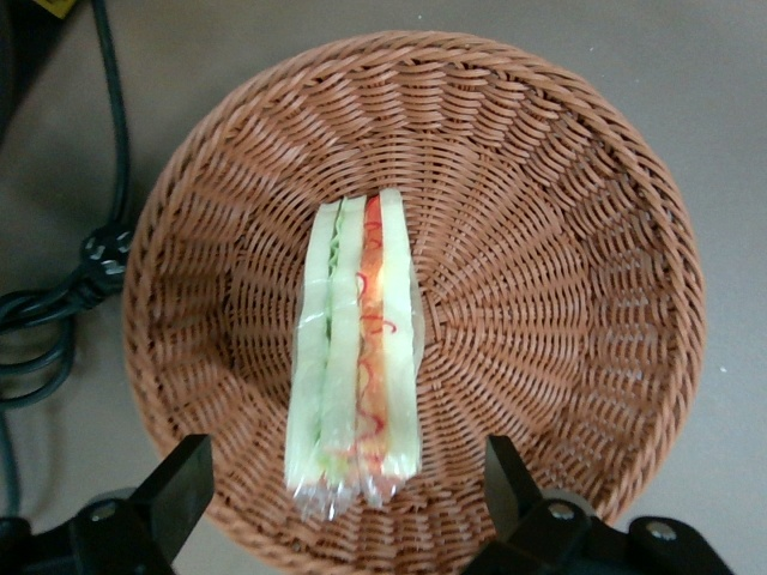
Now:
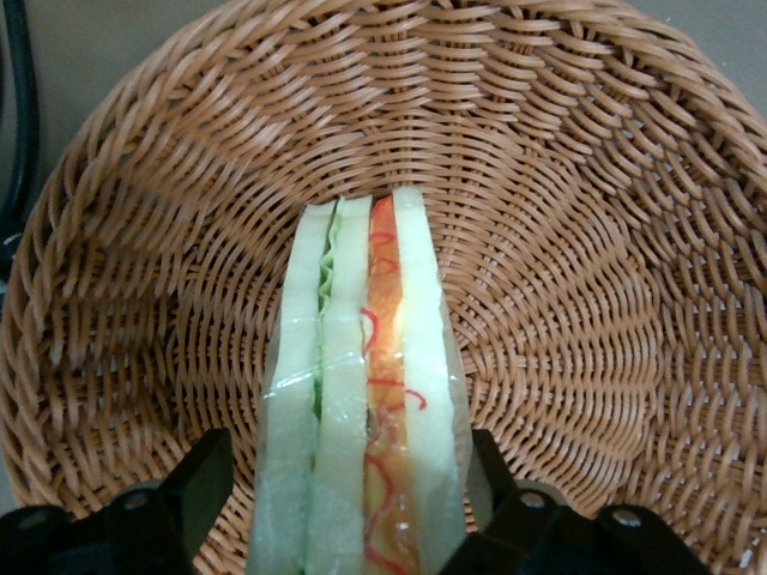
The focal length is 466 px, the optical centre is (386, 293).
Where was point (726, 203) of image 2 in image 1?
[621, 191]
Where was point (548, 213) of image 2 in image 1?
[498, 203]
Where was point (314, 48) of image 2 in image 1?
[321, 96]
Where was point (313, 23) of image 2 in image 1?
[319, 81]
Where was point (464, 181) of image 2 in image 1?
[434, 181]
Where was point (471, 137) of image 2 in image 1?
[439, 148]
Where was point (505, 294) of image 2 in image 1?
[466, 263]
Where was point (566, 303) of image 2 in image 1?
[512, 269]
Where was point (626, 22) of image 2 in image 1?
[535, 68]
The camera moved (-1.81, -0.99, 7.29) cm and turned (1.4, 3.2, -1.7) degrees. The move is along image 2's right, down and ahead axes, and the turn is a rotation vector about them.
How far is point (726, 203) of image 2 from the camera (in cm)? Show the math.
Match in image 1: (621, 191)
Lens distortion: small
Corrected for the turn = (621, 191) rotated by (-1.4, -3.2, 1.7) degrees = (591, 212)
Parallax in x = 591 − 726 = -135 px
Pixels from centre = 591 − 386 = 205 px
Depth = (focal length × move right − pixels from centre × move ahead) ÷ parallax = (466 × (-1.81) − 205 × 7.29) ÷ (-135) = (-843.46 − 1494.45) ÷ (-135) = -2337.91 ÷ (-135) = 17.3 cm
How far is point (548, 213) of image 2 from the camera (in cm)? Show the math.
Match in image 1: (498, 203)
Lens distortion: small
Corrected for the turn = (498, 203) rotated by (-1.4, -3.2, 1.7) degrees = (473, 219)
Parallax in x = 473 − 548 = -75 px
Pixels from centre = 473 − 386 = 87 px
Depth = (focal length × move right − pixels from centre × move ahead) ÷ parallax = (466 × (-1.81) − 87 × 7.29) ÷ (-75) = (-843.46 − 634.23) ÷ (-75) = -1477.69 ÷ (-75) = 19.7 cm
